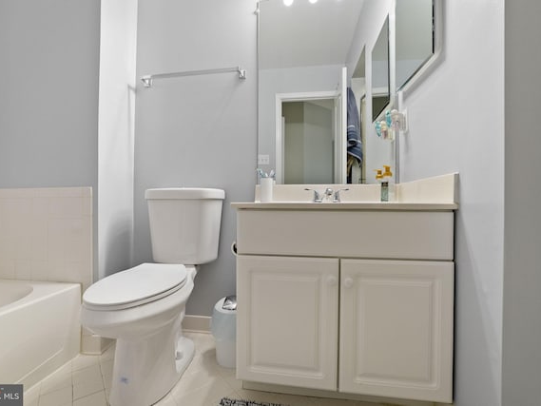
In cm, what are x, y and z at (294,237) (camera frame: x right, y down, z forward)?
(9, 13, 110)

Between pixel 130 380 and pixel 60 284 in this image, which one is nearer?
pixel 130 380

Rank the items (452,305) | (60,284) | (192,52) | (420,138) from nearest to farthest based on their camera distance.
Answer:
1. (452,305)
2. (420,138)
3. (60,284)
4. (192,52)

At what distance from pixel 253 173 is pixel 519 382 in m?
1.39

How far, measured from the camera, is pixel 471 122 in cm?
89

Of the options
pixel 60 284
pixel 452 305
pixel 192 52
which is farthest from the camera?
pixel 192 52

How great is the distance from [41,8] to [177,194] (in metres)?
1.30

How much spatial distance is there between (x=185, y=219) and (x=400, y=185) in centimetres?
113

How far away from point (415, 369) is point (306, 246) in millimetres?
556

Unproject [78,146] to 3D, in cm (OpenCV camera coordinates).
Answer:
(-106, -31, 157)

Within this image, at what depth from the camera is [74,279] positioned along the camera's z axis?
61.3 inches

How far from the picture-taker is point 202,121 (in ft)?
5.93

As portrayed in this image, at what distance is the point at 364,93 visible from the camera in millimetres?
1648

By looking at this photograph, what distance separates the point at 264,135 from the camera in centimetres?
174

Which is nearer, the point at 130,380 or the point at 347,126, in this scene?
the point at 130,380

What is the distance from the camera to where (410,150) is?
138 centimetres

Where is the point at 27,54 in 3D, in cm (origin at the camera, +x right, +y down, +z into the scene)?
(-137, -83, 160)

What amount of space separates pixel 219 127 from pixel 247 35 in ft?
1.91

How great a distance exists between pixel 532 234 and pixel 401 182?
79 cm

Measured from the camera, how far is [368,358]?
3.45 ft

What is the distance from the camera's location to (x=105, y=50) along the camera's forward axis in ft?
5.21

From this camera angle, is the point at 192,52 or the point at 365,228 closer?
the point at 365,228

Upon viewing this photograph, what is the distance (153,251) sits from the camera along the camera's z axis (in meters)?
1.62
